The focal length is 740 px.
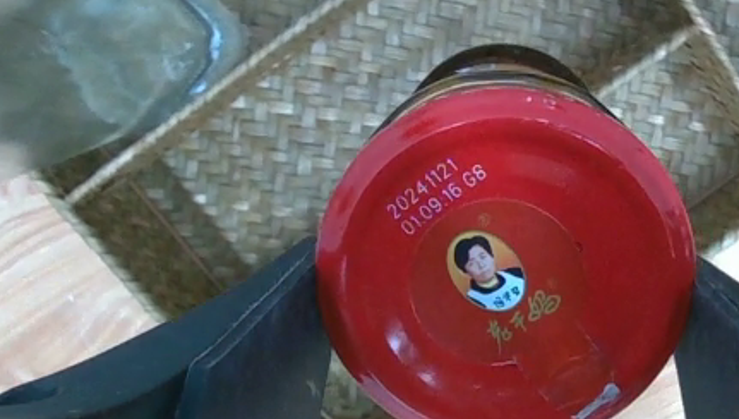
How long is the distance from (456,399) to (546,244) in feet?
0.106

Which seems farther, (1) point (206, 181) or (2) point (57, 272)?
(2) point (57, 272)

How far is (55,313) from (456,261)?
0.327m

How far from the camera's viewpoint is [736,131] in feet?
1.061

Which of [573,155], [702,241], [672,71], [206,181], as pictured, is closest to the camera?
[573,155]

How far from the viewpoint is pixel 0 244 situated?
39.5cm

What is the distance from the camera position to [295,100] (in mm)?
354

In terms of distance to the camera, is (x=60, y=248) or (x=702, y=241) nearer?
(x=702, y=241)

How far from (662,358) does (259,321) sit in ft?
0.225

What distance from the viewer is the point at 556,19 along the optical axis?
32.5 cm

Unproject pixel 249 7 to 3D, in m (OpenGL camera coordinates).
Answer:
(-0.053, 0.091, -0.345)

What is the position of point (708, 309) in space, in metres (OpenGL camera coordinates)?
(0.053, -0.016, -0.110)

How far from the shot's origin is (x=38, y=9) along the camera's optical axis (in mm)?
227

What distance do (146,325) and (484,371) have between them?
299 mm

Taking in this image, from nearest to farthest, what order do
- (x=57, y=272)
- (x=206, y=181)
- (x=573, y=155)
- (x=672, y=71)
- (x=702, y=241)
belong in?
(x=573, y=155)
(x=702, y=241)
(x=672, y=71)
(x=206, y=181)
(x=57, y=272)

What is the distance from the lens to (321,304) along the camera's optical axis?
0.133 m

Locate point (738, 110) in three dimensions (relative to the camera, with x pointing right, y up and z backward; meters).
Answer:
(0.157, 0.042, -0.294)

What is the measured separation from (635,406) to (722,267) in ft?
0.283

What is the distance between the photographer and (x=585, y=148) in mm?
115

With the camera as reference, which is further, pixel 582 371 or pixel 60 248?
pixel 60 248

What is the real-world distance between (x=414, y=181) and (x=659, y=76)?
24.5 cm

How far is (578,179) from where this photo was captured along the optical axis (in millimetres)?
117

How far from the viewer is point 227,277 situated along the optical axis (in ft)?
1.250
